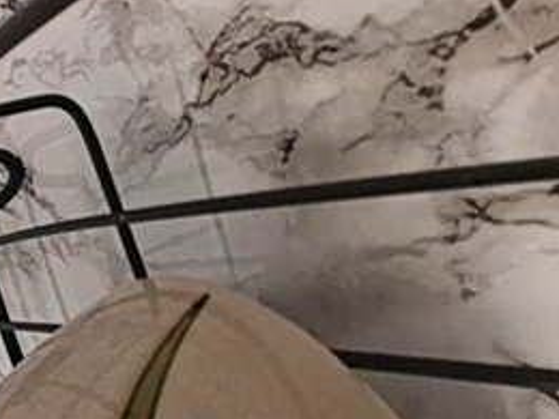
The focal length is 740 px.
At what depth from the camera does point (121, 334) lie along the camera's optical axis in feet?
0.363

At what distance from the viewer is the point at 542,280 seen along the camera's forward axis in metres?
0.107

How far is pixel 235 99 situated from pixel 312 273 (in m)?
0.038

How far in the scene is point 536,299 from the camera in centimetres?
10.9

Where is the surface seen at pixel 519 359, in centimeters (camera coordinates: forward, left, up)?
(11.4, -3.9, -2.4)

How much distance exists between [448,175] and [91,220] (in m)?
0.119

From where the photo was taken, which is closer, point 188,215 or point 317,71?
point 317,71

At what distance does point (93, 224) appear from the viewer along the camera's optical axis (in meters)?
0.202

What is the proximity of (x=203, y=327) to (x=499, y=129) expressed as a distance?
5.3cm

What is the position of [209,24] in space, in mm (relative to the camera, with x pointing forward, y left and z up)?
(145, 14, 37)

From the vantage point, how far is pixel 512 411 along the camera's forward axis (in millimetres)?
118

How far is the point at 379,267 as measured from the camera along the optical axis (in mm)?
131

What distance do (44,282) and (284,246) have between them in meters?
0.127

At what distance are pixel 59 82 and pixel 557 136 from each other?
14.0cm

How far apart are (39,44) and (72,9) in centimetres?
2.3

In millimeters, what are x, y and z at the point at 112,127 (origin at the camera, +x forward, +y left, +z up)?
(182, 41, 21)

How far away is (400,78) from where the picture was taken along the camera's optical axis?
116 mm

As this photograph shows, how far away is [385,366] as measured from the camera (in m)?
0.135

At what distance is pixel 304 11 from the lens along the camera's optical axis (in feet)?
0.416
